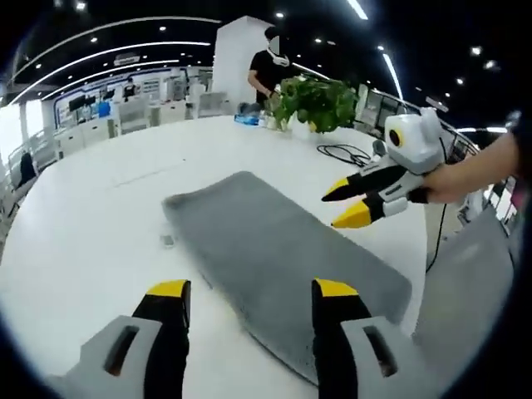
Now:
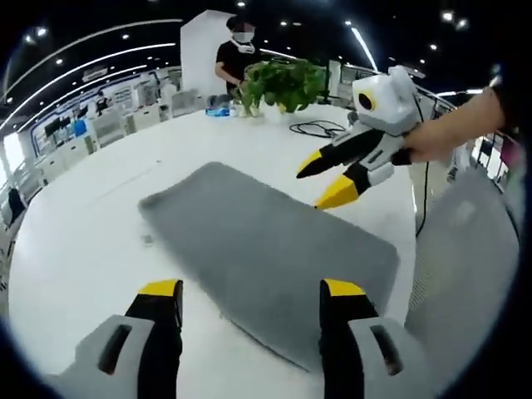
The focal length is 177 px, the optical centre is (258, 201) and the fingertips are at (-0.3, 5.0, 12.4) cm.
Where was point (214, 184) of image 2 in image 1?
[243, 193]
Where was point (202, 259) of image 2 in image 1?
[225, 267]
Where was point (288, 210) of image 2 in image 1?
[309, 228]
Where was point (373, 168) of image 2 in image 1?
[389, 200]
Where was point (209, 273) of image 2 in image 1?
[231, 281]
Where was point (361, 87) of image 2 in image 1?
[392, 124]
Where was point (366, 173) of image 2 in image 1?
[382, 203]
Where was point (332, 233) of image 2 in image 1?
[346, 255]
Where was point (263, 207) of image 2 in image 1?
[288, 223]
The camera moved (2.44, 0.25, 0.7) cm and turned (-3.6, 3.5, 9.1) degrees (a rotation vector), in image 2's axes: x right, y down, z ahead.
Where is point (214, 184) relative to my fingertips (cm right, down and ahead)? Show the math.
Match in image 1: (243, 193)
Lens distortion: small
With the camera's turn undone = (243, 193) rotated by (3.6, -3.5, -9.1) degrees = (230, 185)
Disparity in x = 230 − 214 = 16 px
Pixels from centre = 230 − 258 = -28 px
Depth = (focal length × move right − pixels from centre × move ahead) / disparity = (177 × 2.44 − (-28) × 0.7) / 16 = (431.88 − (-19.6)) / 16 = 451.48 / 16 = 28.2 cm
Right of the camera ≈ -7.2 cm
Down from the camera ≈ -2.9 cm
Offset = (right, down, depth) − fingertips = (-7.2, -2.9, 28.2) − (-0.3, 5.0, 12.4) = (-6.9, -7.9, 15.8) cm
Would closing now pinch that exact spot? no
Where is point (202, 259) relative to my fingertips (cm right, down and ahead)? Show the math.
Match in image 1: (225, 267)
Lens distortion: too large to triangulate
Estimated depth ≈ 18.7 cm
Right of the camera ≈ -6.5 cm
Down from the camera ≈ 6.7 cm
Offset = (right, down, depth) − fingertips = (-6.5, 6.7, 18.7) − (-0.3, 5.0, 12.4) = (-6.2, 1.7, 6.3) cm
Would closing now pinch that exact spot? no
